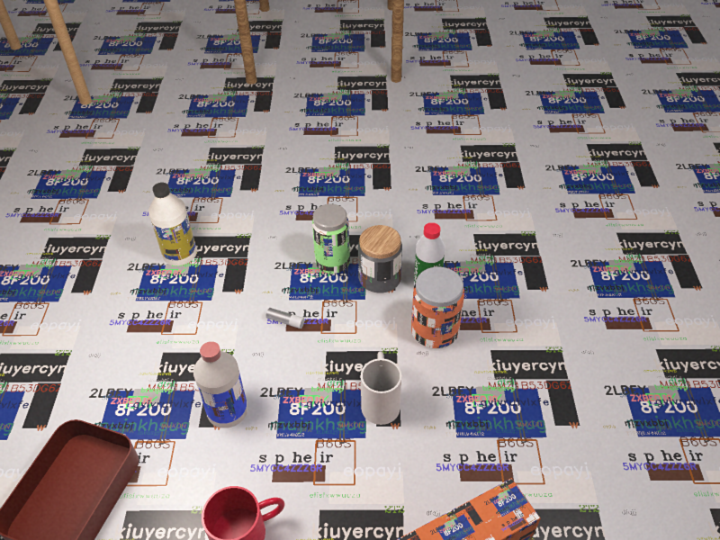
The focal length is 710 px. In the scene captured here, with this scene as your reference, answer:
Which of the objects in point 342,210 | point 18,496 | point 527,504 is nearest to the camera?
point 527,504

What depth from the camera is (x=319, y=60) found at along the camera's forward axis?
6.350 ft

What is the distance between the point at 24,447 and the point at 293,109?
1007 mm

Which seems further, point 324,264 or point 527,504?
point 324,264

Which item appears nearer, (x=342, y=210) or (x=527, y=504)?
(x=527, y=504)

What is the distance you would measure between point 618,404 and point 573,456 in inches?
5.30

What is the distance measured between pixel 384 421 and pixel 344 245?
1.172ft

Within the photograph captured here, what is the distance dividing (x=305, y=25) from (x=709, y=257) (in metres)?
1.268

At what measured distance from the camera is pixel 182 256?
142.0 cm

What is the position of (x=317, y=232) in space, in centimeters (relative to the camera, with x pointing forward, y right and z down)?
(133.5, -8.0, -7.0)

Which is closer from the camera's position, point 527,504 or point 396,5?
point 527,504

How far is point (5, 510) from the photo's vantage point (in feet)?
3.468

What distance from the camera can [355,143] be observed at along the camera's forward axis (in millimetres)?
1690

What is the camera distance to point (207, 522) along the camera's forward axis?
103.1cm

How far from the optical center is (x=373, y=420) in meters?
1.180

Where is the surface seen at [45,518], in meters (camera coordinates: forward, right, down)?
(1.082, -0.478, 0.378)

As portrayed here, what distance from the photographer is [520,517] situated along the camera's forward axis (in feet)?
2.600

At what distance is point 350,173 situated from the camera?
5.308 ft

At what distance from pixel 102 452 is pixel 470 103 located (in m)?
1.182

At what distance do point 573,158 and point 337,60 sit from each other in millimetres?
699

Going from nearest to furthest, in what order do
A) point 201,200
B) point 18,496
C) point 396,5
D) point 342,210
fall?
point 18,496
point 342,210
point 201,200
point 396,5

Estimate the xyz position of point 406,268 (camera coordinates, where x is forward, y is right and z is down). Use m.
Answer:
(1.419, 0.092, -0.003)

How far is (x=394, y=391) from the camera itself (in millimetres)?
1125
